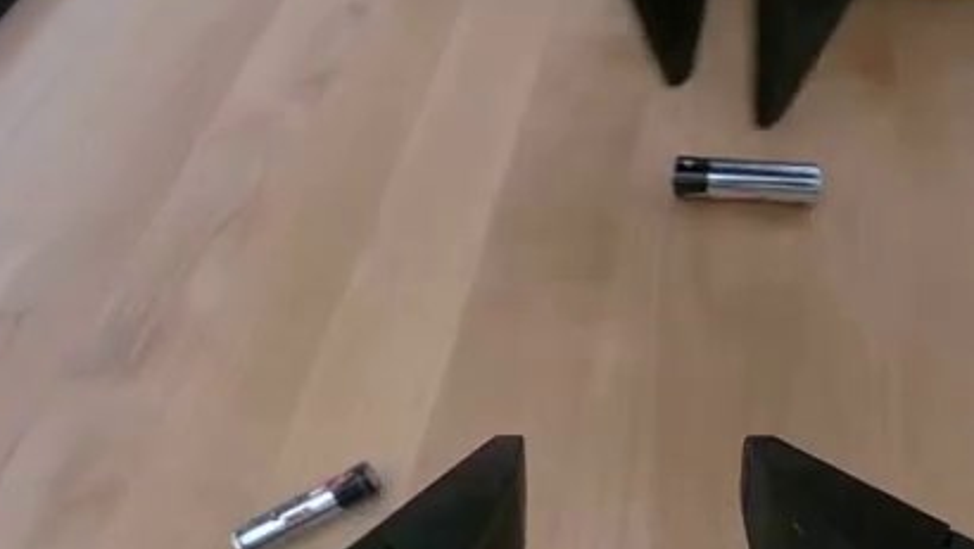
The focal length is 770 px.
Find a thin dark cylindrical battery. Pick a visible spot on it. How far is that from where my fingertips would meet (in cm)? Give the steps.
Where the fingertips would meet: at (648, 472), depth ≈ 11.0 cm
Thin dark cylindrical battery: at (704, 177), depth ≈ 26.5 cm
Forward = object depth - fingertip depth = 26.5 - 11.0 = 15.5 cm
Right of the fingertips ≈ 3.4 cm
Down from the fingertips ≈ -7.4 cm
Distance = sqrt(forward^2 + right^2 + down^2) = sqrt(15.5^2 + 3.4^2 + (-7.4)^2) = 17.5 cm
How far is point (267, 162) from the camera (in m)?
0.313
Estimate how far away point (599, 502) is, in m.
0.220
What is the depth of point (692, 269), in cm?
25.8
